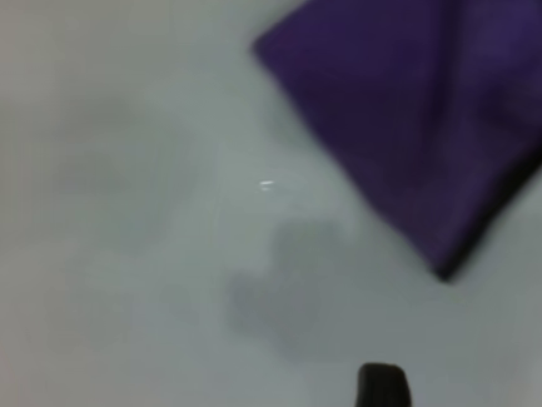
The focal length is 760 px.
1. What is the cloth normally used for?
A cloth like this is normally used for wiping or cleaning surfaces.
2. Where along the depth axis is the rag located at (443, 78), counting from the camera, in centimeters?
31 centimeters
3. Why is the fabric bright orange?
The fabric isn't orange; it is dark purple.
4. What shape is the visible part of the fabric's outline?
Angular, with straight edges and corners
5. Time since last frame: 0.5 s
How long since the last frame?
0.5 s
